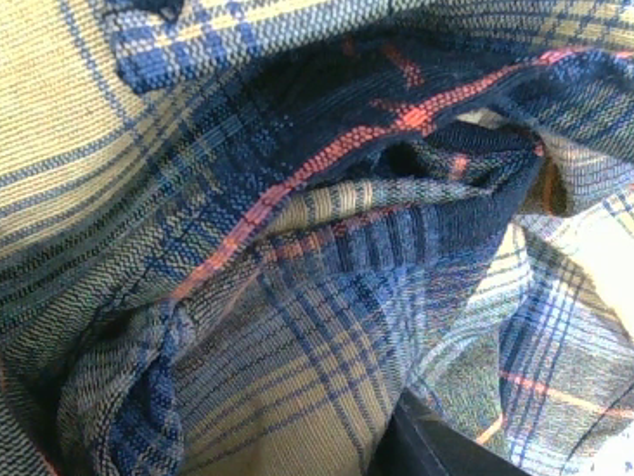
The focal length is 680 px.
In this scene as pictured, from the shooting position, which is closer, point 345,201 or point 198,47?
point 198,47

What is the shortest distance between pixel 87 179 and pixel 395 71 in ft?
0.12

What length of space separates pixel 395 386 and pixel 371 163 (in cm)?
3.7

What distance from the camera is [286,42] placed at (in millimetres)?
67

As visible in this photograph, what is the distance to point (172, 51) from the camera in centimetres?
6.4

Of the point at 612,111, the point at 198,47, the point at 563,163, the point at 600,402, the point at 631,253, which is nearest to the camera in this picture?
the point at 198,47

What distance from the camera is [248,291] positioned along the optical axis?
3.52 inches

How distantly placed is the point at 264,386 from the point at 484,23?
5.3 centimetres

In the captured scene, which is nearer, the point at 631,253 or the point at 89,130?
the point at 89,130

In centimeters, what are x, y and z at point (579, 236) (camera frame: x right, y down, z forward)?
(6.1, 0.0, 16.3)

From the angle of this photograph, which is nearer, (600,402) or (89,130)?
(89,130)

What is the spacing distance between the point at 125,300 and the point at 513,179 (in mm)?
59

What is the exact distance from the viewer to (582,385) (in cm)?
18.8

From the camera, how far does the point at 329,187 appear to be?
0.280 feet

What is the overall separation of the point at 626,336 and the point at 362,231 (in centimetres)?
12.4

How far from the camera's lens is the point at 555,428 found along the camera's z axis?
0.19 m

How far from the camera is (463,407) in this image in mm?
171

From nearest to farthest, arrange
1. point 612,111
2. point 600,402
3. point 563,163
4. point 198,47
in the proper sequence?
point 198,47
point 612,111
point 563,163
point 600,402

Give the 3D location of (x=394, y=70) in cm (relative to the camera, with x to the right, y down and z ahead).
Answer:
(0.9, -1.9, 8.1)

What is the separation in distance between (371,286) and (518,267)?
0.280 feet

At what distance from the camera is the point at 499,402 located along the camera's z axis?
0.18m

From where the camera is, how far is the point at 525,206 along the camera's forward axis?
0.493ft

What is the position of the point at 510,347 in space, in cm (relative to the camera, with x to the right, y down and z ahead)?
(5.3, 3.0, 18.8)
